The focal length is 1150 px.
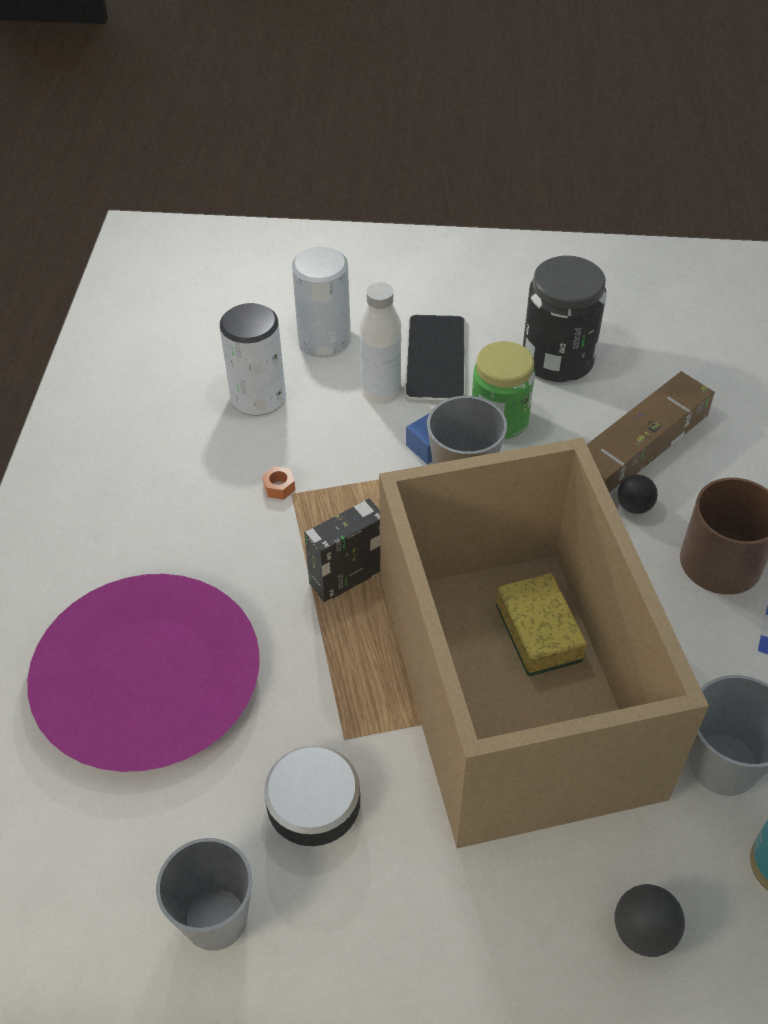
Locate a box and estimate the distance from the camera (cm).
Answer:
(344,550), 114.4 cm

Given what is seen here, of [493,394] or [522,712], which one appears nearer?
[522,712]

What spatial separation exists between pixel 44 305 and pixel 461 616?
1619 mm

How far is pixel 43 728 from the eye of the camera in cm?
107.8

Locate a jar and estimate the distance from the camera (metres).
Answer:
(506, 382), 1.260 metres

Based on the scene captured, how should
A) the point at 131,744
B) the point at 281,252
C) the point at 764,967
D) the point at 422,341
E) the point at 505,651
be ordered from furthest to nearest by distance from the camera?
the point at 281,252 → the point at 422,341 → the point at 505,651 → the point at 131,744 → the point at 764,967

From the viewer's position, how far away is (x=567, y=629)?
1.122 m

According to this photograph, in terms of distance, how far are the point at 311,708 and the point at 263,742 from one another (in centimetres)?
5.7

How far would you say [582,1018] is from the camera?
0.929m

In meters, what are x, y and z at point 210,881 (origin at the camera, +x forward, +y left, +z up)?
(0.985, 0.148, -0.316)

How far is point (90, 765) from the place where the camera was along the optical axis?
1054 mm

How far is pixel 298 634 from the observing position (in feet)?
3.822

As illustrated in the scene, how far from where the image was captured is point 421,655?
1.019 metres

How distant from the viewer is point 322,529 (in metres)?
1.138

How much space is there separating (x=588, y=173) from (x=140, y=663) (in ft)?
6.624

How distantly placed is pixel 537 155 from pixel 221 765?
212.2cm

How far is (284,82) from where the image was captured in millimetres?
3027

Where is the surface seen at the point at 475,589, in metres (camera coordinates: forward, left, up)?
(1.194, -0.095, -0.080)

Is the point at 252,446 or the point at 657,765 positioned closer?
the point at 657,765
